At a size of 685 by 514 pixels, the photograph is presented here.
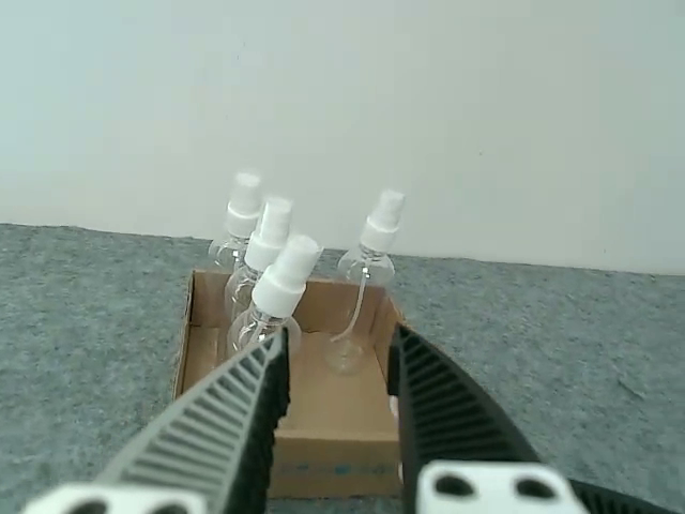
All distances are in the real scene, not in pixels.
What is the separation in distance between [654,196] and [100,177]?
0.708 meters

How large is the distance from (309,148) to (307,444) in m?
0.347

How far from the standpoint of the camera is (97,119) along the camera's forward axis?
1.558ft

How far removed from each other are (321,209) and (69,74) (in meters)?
0.285

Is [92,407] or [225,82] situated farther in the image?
[225,82]

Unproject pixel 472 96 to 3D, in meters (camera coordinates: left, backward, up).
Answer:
(-0.149, -0.550, 0.187)

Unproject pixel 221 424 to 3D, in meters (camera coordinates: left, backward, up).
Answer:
(0.023, -0.090, -0.030)

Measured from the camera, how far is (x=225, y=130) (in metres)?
0.502

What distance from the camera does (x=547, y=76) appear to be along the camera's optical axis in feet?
1.825

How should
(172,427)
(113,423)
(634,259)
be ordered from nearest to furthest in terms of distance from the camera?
1. (172,427)
2. (113,423)
3. (634,259)

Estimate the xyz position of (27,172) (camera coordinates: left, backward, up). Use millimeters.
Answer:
(313, -482, 88)

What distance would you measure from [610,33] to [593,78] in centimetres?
5.0

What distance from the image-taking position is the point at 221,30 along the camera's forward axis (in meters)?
0.456

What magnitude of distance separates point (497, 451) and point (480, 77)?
53.1 centimetres

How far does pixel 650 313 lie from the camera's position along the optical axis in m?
0.606

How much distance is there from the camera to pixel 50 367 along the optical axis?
1.003 feet

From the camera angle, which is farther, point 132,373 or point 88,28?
point 88,28

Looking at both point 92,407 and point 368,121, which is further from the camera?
point 368,121

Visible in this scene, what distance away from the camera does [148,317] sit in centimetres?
36.6

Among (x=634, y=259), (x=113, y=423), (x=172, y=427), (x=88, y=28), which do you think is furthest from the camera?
(x=634, y=259)

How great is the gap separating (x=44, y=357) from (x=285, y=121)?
317mm

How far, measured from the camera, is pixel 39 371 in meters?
0.301

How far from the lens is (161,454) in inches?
3.29
